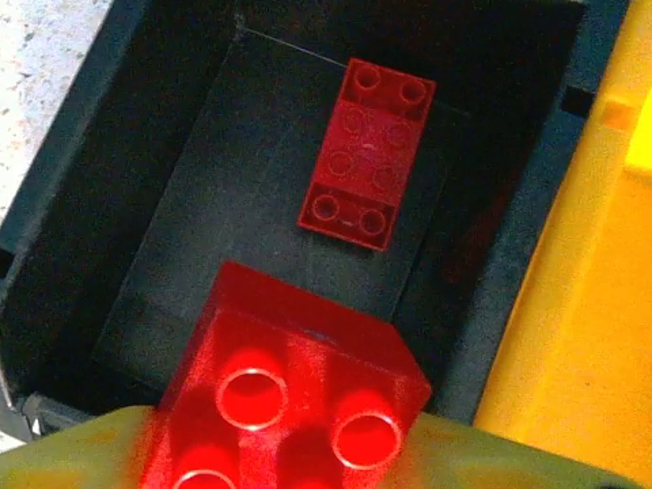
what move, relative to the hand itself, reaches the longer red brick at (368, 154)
Right: 1.4 inches, up: 0.6 inches, forward: 4.3 inches.
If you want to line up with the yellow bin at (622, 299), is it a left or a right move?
Right.
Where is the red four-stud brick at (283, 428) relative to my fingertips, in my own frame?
Right: 0.1 inches, up: 0.6 inches, back: 0.5 inches.
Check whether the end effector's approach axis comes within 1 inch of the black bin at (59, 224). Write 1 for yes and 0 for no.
0
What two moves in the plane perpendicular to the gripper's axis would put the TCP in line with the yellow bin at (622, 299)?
Right: 5.2 inches, down: 1.3 inches.
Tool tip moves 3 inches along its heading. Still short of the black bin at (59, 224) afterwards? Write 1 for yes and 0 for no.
0
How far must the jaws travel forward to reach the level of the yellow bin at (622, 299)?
Around 3.7 inches.
